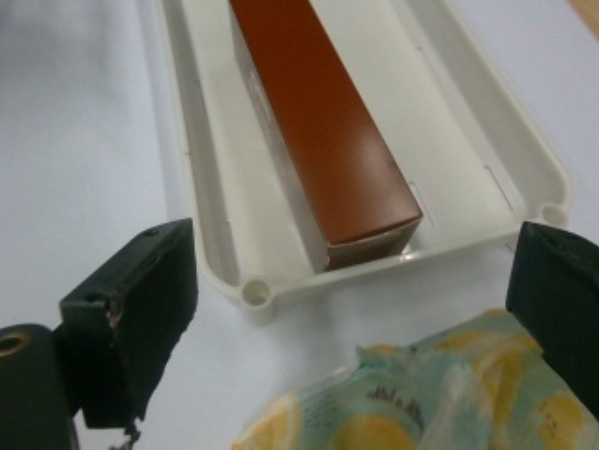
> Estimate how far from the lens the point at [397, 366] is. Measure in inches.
6.0 inches
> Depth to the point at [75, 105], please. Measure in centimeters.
27.8 centimeters
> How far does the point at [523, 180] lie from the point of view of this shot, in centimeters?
25.1 centimeters
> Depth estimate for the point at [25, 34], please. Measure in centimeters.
30.5 centimeters
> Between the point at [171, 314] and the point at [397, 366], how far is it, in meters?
0.102 meters
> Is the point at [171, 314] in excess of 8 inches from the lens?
No
